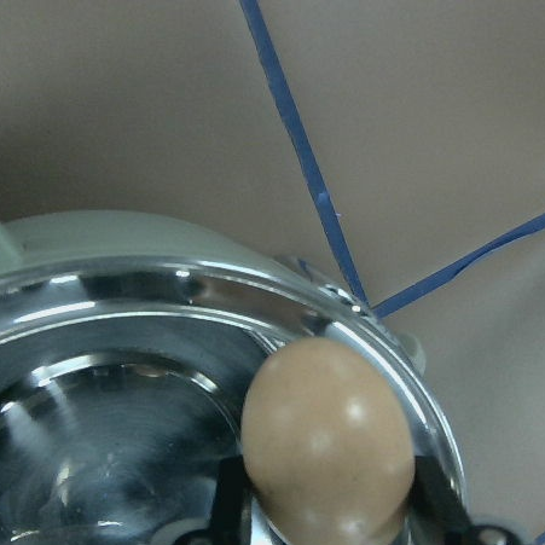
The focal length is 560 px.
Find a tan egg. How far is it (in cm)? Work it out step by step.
Pixel: (325, 432)
Opposite edges: (253, 483), (406, 420)
Apparent size = sqrt((406 - 253)**2 + (483 - 420)**2) = 165 px
Real size ~ 4.3 cm
Depth = focal length * real size / apparent size = 560 * 4.3 / 165 = 14.6 cm
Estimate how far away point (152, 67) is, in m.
0.252
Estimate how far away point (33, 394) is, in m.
0.205
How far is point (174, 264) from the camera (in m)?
0.151
